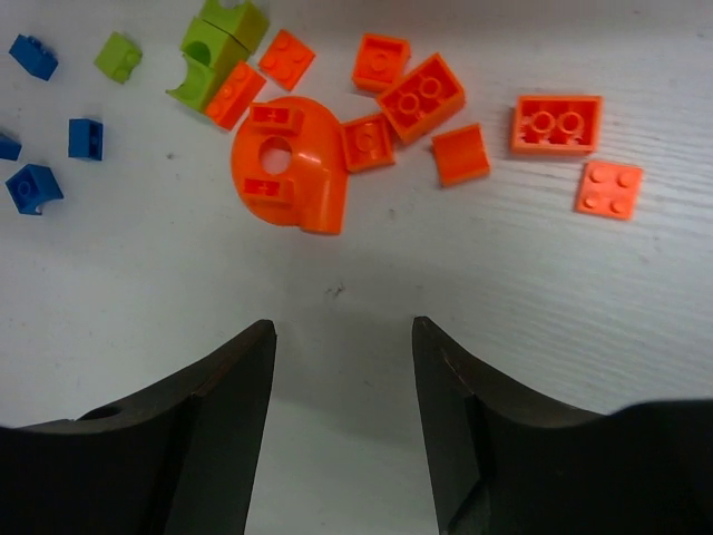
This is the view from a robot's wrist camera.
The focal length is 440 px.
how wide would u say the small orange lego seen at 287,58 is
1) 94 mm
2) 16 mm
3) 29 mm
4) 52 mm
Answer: 2) 16 mm
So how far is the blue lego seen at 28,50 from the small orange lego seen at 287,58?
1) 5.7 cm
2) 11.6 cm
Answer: 2) 11.6 cm
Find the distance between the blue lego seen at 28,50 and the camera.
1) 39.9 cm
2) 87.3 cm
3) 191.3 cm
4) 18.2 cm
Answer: 4) 18.2 cm
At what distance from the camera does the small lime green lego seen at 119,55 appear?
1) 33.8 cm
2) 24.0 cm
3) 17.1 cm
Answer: 3) 17.1 cm
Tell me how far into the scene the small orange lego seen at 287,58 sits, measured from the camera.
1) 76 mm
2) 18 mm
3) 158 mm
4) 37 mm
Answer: 3) 158 mm
